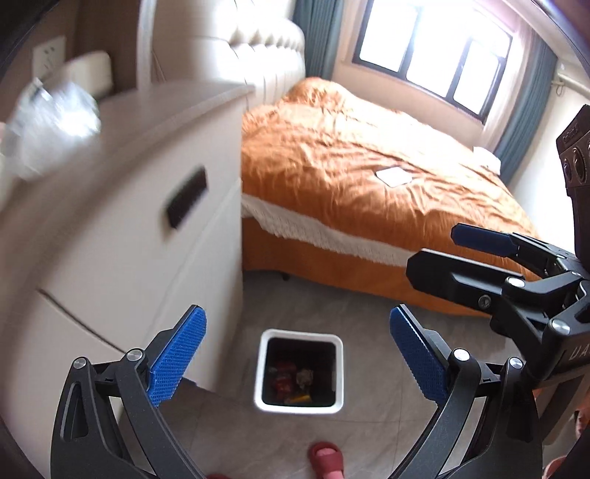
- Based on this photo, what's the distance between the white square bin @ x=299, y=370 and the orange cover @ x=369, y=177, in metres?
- 0.677 metres.
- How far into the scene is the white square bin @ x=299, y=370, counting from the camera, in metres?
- 0.684 metres.
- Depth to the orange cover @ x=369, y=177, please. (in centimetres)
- 67.5 centimetres.
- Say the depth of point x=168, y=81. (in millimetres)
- 379 millimetres.
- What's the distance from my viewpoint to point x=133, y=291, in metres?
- 0.153 metres.
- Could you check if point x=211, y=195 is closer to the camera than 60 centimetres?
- Yep.
